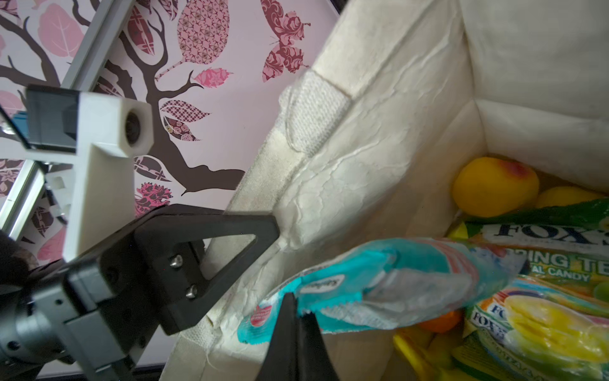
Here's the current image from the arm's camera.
[request] need distance pixel (389, 172) to pixel (308, 334)
Measure in inches. Return JSON.
[reply] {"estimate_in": 4.7}
[request] camera to pixel (376, 201) longer than camera to pixel (45, 98)? Return JSON.
[reply] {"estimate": true}
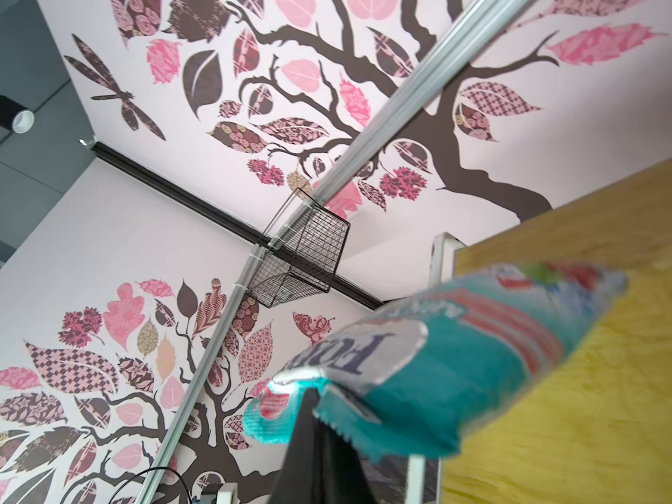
[request] need distance pixel (378, 71) to pixel (280, 67)
Measure in inches. Return JSON.
[reply] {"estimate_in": 5.4}
[request] camera to pixel (593, 144) longer than camera to pixel (160, 174)? Return JSON.
[reply] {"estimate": false}
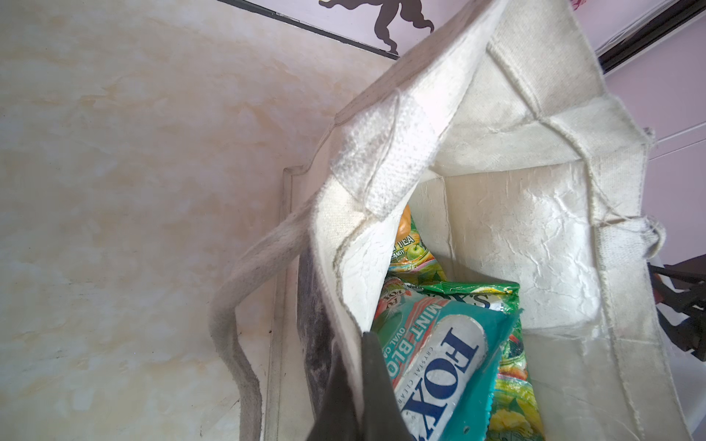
[request] need distance pixel (86, 140) to pixel (114, 369)
Measure in inches. Return JSON.
[reply] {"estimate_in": 8.7}
[request] camera to pixel (361, 420) longer than camera to pixel (101, 52)? Return JSON.
[reply] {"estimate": false}
